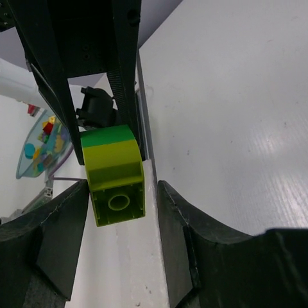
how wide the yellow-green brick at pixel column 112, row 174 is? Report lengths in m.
0.031 m.
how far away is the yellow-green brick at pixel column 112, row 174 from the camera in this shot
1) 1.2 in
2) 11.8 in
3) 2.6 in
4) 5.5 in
4)
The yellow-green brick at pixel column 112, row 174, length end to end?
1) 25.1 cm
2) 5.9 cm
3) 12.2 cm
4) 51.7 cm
2)
